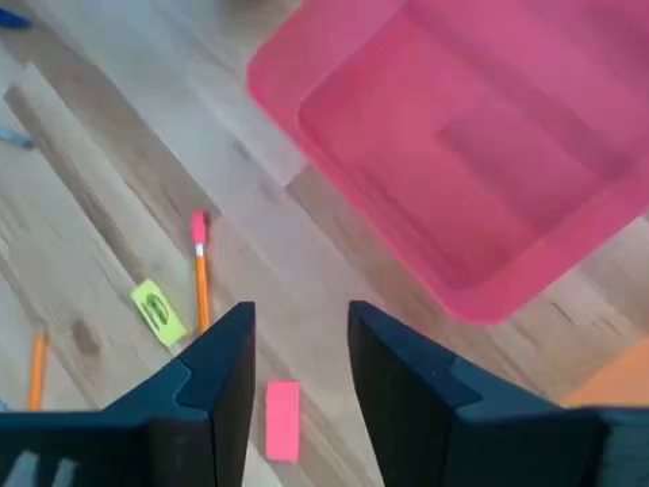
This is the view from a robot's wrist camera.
Prompt: If the aim is to nudge the yellow eraser at <157, 310> so it ends up nearer the pink eraser at <281, 420>, should the gripper contact the yellow eraser at <157, 310> on its right or left side from the camera's perspective?
Response: left

Prompt: If I slice the image with a vertical cut through the gripper, which piece, right or left, would contain the yellow eraser at <157, 310>?
Response: left

